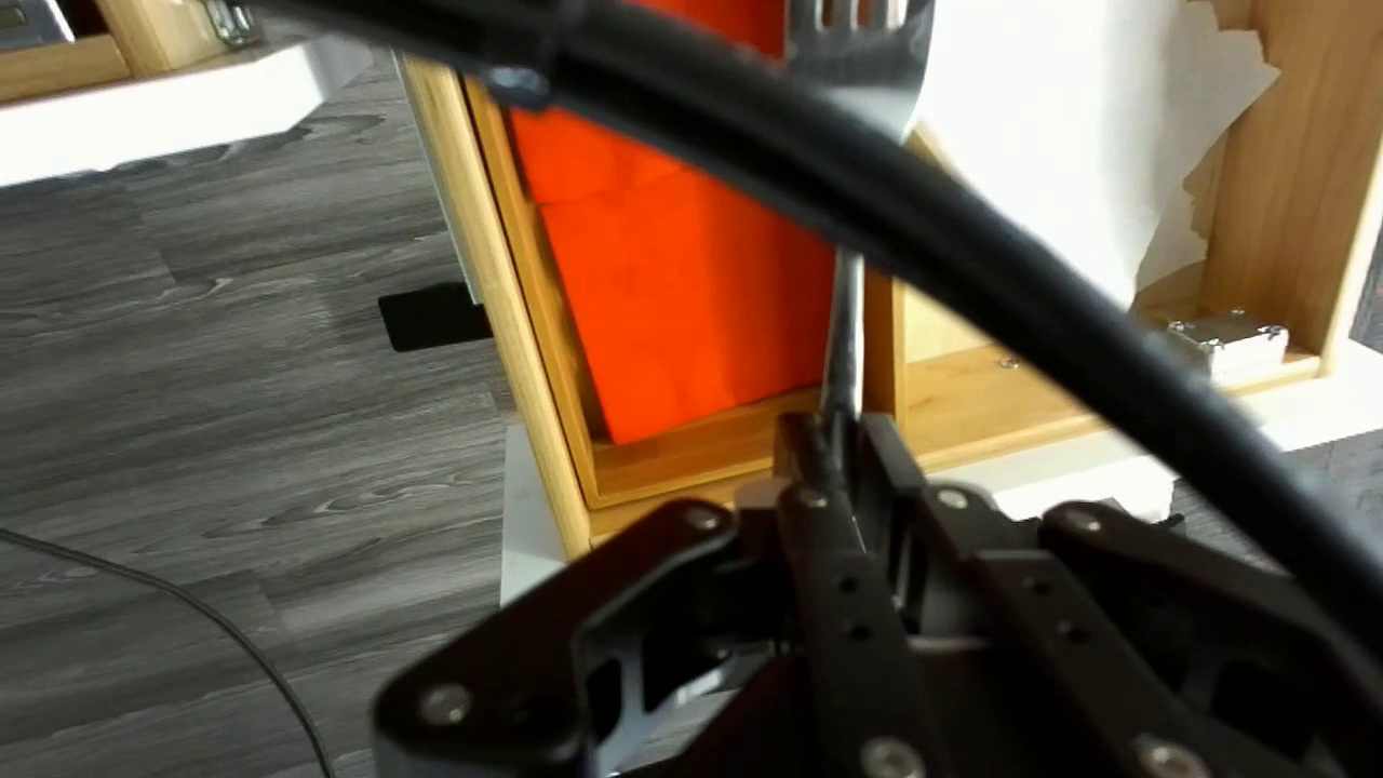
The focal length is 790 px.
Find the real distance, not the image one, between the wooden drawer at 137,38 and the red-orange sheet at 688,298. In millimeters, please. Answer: 224 mm.
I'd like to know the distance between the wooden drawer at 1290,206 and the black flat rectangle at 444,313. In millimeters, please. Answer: 970 mm.
